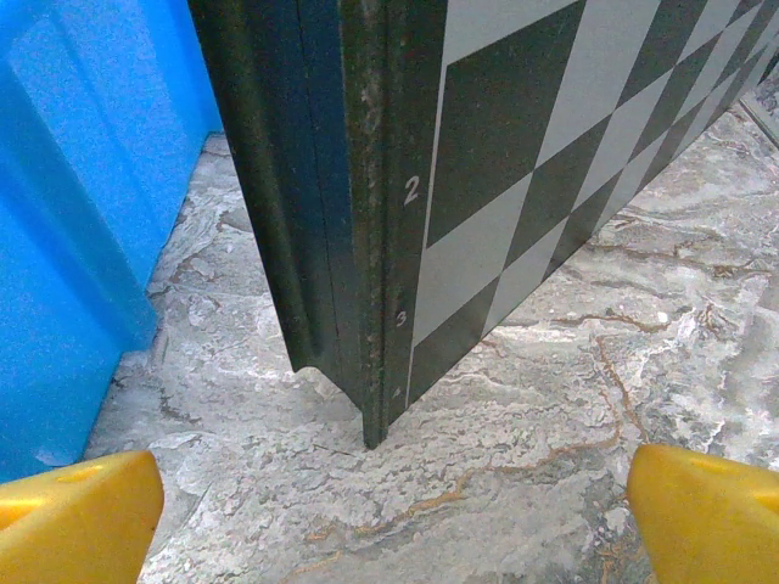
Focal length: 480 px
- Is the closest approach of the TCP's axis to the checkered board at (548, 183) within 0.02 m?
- No
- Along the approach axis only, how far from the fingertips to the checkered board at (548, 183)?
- Approximately 62 mm
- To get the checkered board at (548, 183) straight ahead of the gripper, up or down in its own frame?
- Up
